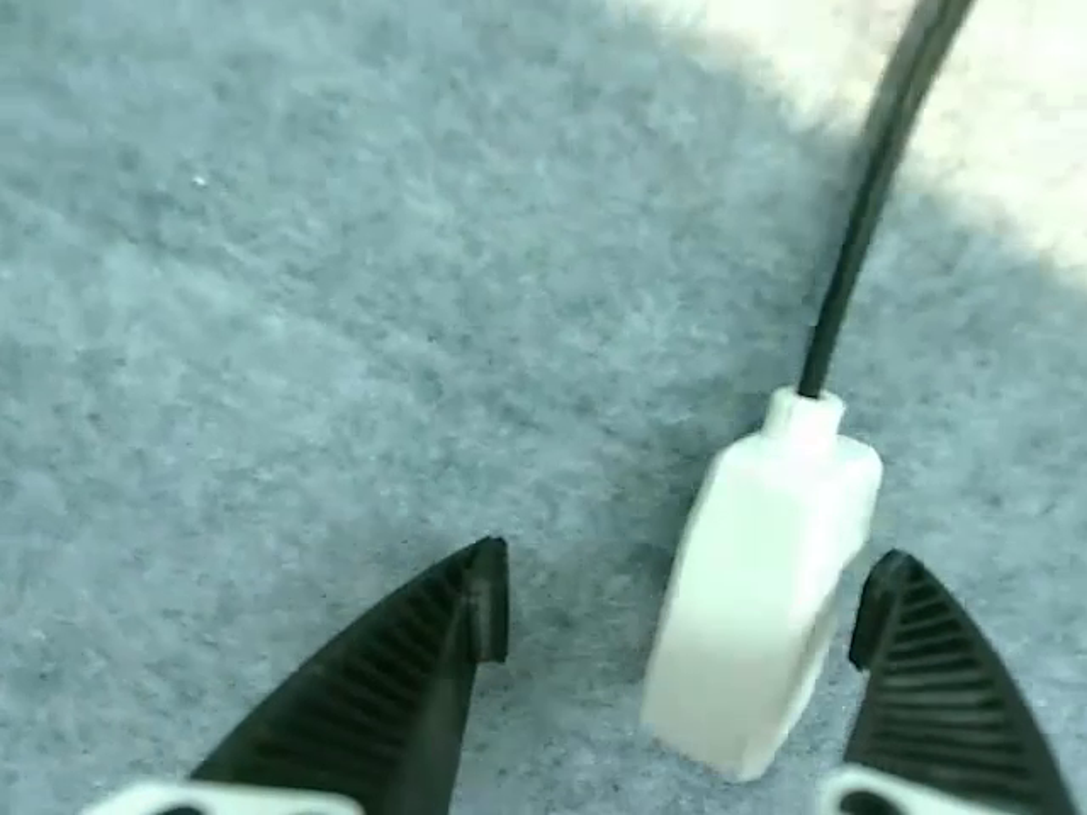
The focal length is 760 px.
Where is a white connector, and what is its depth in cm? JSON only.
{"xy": [761, 593], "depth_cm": 11.4}
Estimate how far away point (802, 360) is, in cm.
12.5
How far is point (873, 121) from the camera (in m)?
0.111
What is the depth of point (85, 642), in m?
0.143
